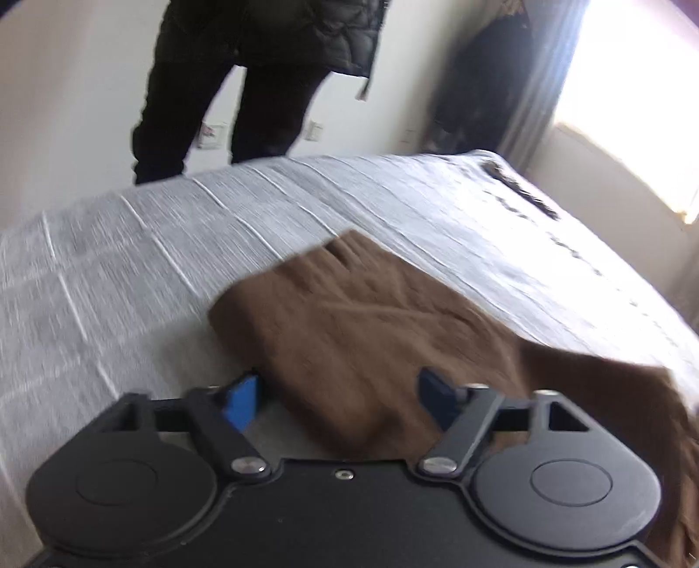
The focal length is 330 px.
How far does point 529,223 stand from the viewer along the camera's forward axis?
0.586 metres

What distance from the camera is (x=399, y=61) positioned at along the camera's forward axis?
128.6 cm

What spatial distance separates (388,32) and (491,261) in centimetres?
137.7

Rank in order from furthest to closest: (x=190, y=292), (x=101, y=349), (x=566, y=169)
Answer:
(x=566, y=169), (x=190, y=292), (x=101, y=349)

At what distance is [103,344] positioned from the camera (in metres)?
0.124

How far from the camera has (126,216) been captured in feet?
0.650

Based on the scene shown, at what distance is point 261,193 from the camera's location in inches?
10.95

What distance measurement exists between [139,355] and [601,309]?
1.856ft

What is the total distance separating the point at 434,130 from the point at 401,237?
6.573 ft

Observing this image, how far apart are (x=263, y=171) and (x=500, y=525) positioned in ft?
1.124

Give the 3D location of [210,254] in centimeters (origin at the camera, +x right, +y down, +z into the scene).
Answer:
(-8.6, -2.7, 19.9)

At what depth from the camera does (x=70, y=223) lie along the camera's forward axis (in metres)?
0.173

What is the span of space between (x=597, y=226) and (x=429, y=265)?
2.278m

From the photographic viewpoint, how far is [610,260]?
0.720m

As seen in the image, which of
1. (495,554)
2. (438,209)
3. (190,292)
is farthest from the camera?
(438,209)

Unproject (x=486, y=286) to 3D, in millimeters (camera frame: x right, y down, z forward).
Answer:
(137, -9, 288)

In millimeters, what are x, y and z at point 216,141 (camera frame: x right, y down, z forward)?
(-400, -494, 891)

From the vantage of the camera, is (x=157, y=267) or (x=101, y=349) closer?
(x=101, y=349)

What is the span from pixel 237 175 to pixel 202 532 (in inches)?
12.10

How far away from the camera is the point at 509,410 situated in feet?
0.277

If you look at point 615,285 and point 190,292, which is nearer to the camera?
point 190,292

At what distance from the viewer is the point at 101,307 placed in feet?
0.451

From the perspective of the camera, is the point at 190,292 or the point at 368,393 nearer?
the point at 368,393
